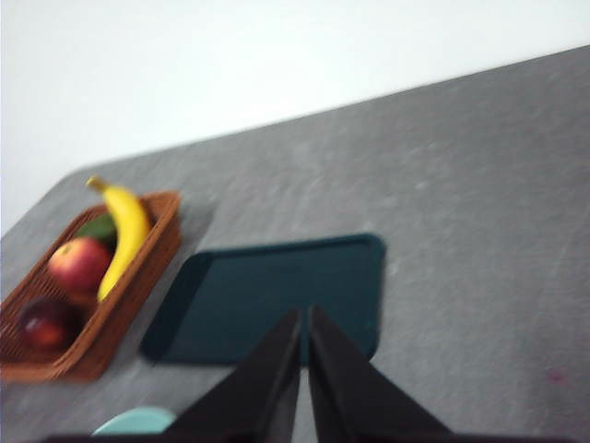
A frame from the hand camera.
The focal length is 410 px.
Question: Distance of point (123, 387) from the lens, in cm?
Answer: Roughly 43.8 centimeters.

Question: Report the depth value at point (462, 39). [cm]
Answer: Roughly 64.8 centimeters.

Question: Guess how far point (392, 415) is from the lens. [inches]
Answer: Roughly 2.7 inches.

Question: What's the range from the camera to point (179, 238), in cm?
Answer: Roughly 59.4 centimeters.

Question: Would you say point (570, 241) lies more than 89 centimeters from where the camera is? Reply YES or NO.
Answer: NO.

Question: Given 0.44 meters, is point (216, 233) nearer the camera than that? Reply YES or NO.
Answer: NO.

